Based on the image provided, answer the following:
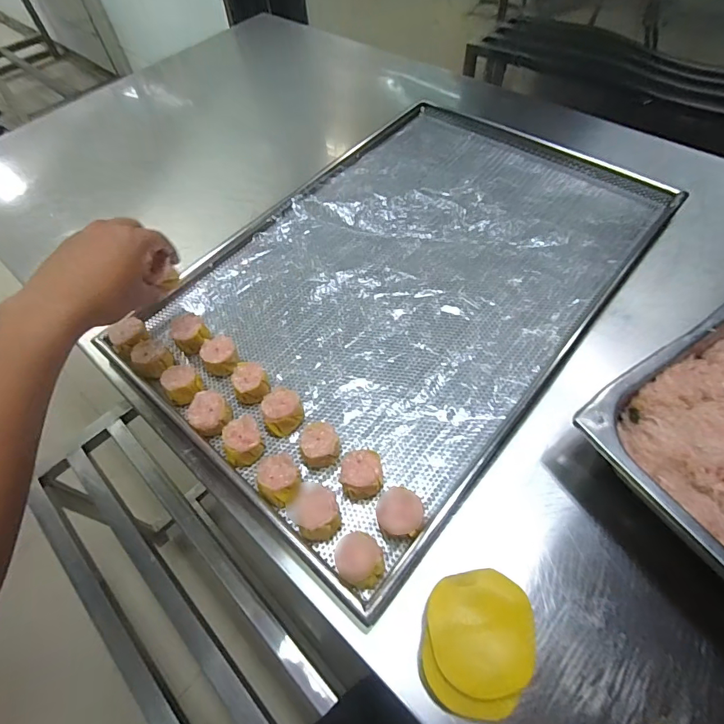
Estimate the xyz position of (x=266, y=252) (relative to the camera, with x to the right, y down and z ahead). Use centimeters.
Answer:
(-12.5, -14.4, 56.5)

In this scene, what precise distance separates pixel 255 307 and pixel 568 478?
0.39m

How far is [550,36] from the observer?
1308 mm

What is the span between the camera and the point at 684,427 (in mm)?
342

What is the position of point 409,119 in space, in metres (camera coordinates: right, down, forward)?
(0.079, -0.405, 0.717)

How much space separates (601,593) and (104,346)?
0.54 m

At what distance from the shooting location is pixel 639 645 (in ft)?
1.05

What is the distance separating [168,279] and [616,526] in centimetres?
47.7

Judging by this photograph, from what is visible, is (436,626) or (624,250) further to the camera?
(624,250)

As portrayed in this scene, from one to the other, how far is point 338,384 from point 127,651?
1.662ft

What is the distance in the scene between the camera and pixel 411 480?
15.49 inches

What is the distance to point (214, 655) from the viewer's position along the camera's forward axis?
0.59 meters

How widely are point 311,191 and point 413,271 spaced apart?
7.74 inches

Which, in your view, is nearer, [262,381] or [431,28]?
[262,381]

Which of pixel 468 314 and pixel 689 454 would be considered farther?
pixel 468 314

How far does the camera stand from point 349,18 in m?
1.58

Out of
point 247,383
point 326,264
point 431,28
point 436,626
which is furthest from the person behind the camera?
point 431,28

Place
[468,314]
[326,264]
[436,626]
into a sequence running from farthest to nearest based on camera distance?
[326,264], [468,314], [436,626]

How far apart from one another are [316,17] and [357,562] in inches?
83.19

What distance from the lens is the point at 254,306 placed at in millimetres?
525

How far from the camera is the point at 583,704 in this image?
30.2cm

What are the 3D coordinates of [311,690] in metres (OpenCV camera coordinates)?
(-0.066, 0.424, 0.555)

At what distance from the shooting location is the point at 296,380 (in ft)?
1.52
